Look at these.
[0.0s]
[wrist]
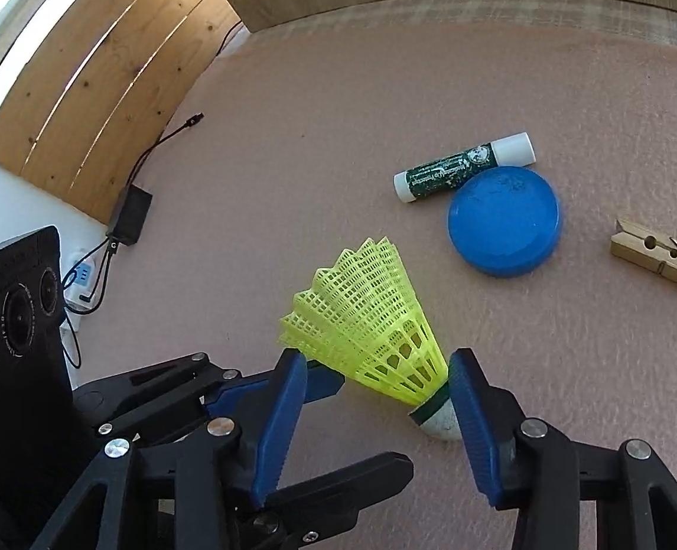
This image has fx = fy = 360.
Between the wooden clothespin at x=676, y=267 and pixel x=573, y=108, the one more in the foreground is the wooden clothespin at x=676, y=267.
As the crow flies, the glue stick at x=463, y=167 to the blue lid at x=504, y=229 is 1.5 inches.
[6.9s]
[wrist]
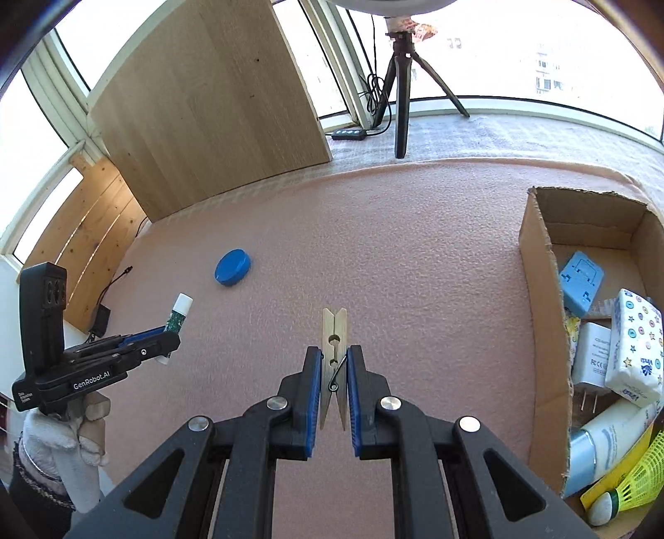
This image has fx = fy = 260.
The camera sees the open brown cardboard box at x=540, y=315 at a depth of 5.4 inches.
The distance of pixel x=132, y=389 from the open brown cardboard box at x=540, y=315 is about 19.1 inches.
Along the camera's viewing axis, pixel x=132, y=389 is 10.7 inches out.
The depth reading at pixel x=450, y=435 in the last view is 2.6 inches.
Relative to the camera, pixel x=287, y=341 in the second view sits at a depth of 9.0 inches.
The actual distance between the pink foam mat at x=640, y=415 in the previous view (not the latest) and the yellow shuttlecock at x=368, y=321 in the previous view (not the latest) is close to 4.4 inches.
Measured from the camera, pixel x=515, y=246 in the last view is 7.6 inches away.
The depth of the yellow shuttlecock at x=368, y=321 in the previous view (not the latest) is 4.9 inches.
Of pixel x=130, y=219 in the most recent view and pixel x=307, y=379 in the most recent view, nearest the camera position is pixel x=307, y=379 in the most recent view.
